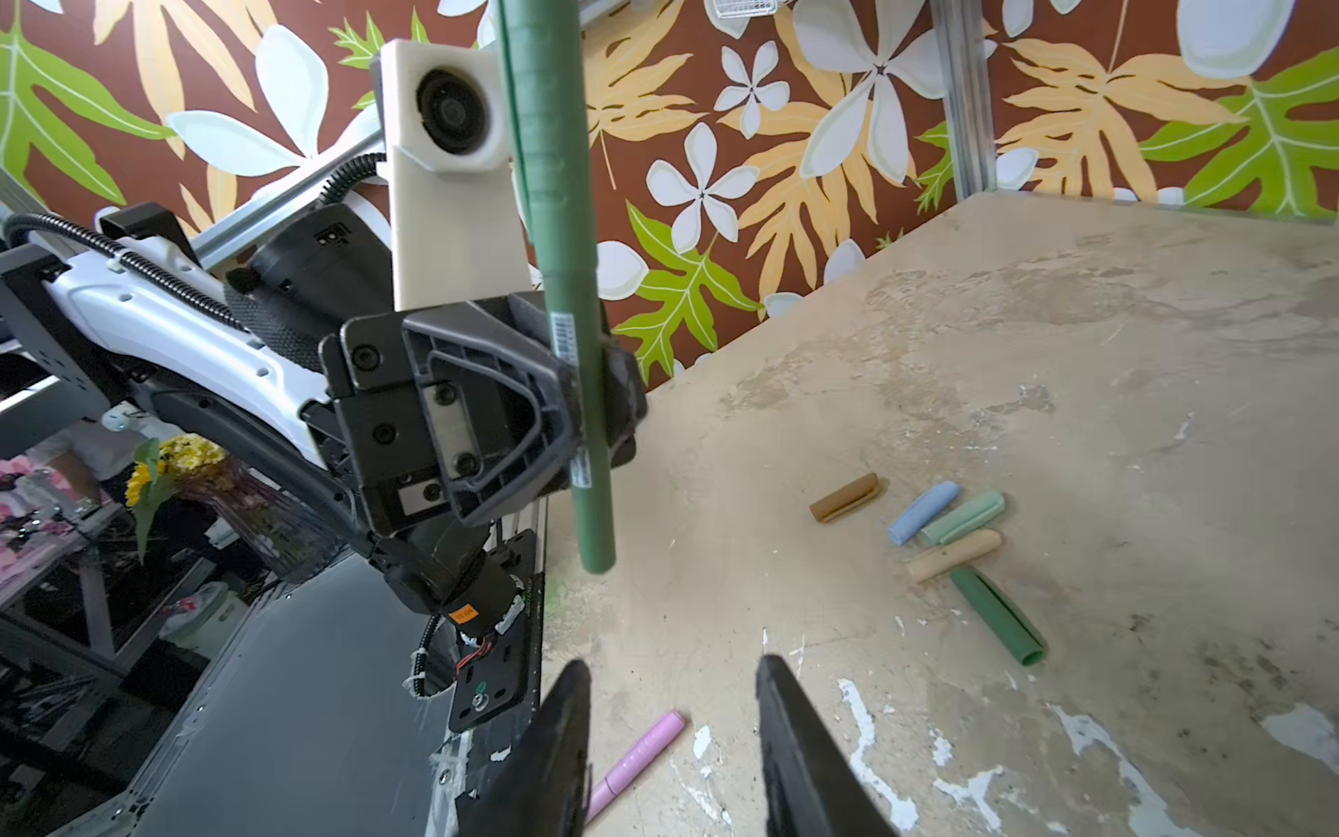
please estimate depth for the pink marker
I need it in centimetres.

30.8 cm

